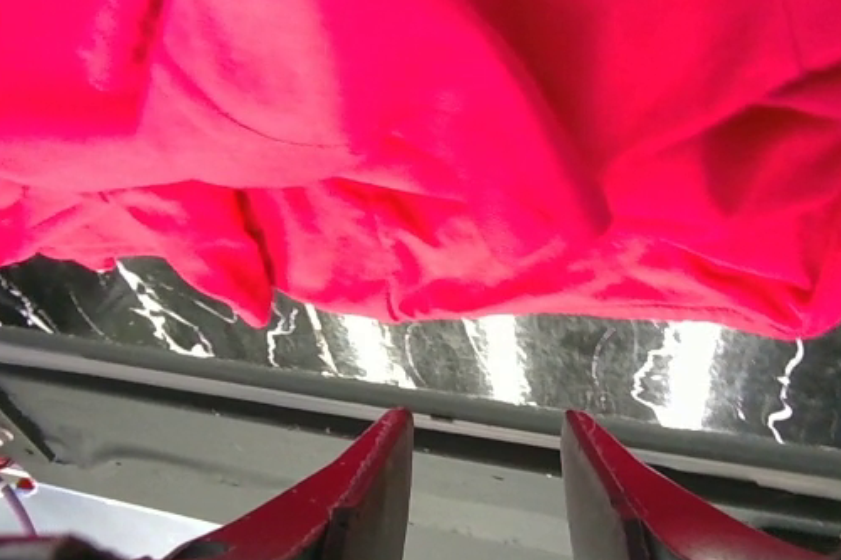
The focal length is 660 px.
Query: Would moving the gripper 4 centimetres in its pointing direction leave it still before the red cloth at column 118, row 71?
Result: yes
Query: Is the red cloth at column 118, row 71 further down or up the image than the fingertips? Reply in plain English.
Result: The red cloth at column 118, row 71 is further up in the image.
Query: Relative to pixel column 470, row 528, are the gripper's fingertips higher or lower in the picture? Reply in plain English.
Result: The gripper's fingertips are higher in the picture.
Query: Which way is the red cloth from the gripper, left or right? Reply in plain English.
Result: Left, I think.
